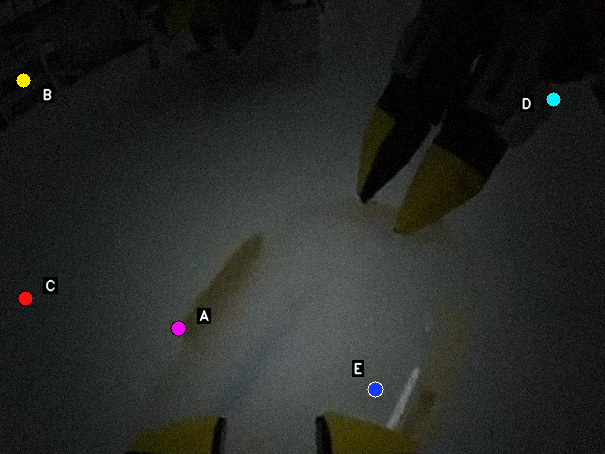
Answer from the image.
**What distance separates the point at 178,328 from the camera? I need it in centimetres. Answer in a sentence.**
It's roughly 25.1 centimetres from the lens.

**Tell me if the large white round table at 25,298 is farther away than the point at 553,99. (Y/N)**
Y

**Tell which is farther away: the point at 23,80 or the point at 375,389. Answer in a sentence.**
The farther one is the point at 23,80.

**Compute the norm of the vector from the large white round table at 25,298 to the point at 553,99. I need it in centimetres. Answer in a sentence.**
The distance is about 41.0 centimetres.

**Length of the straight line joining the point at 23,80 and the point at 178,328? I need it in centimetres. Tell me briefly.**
Somewhere around 299.4 centimetres.

